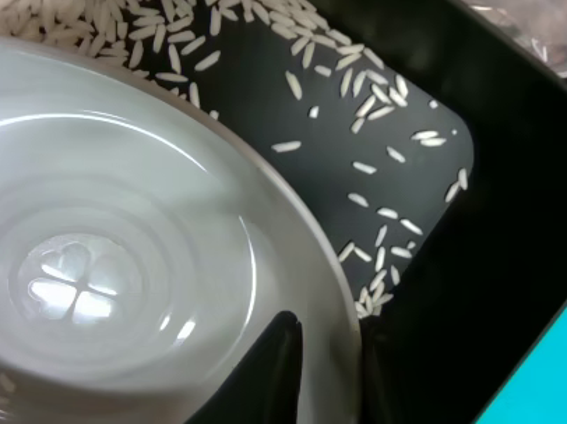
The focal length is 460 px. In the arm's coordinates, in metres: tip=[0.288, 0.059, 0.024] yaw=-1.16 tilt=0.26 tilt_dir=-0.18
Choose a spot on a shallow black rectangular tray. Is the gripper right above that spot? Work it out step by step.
Shallow black rectangular tray: pixel (507, 257)
Where the gripper would land: (311, 271)
Offset right in the picture ≈ 0.044 m
Offset up in the picture ≈ 0.011 m
Picture right, in the arm's axes = (cos(yaw), sin(yaw)) = (cos(-1.16), sin(-1.16)) = (0.399, -0.917)
Picture up, in the arm's axes = (-sin(yaw), cos(yaw)) = (0.917, 0.399)
Move = offset right × picture right + offset up × picture up = 0.044 × (0.399, -0.917) + 0.011 × (0.917, 0.399) = (0.028, -0.036) m
Goal = tip + move = (0.288, 0.059) + (0.028, -0.036) = (0.316, 0.023) m
Length of the move = √(0.028² + (-0.036)²) = 0.046 m
Lined up (within 0.02 m)? 0.046 ≥ 0.02, so no
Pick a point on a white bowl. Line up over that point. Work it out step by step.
White bowl: pixel (108, 243)
Where the gripper would land: (311, 271)
Offset right in the picture ≈ -0.050 m
Offset up in the picture ≈ 0.012 m
Picture right, in the arm's axes = (cos(yaw), sin(yaw)) = (cos(-1.16), sin(-1.16)) = (0.399, -0.917)
Picture up, in the arm's axes = (-sin(yaw), cos(yaw)) = (0.917, 0.399)
Move = offset right × picture right + offset up × picture up = -0.050 × (0.399, -0.917) + 0.012 × (0.917, 0.399) = (-0.009, 0.051) m
Goal = tip + move = (0.288, 0.059) + (-0.009, 0.051) = (0.279, 0.110) m
Length of the move = √((-0.009)² + 0.051²) = 0.052 m
Lined up before the move (within 0.02 m)? 0.052 ≥ 0.02, so no
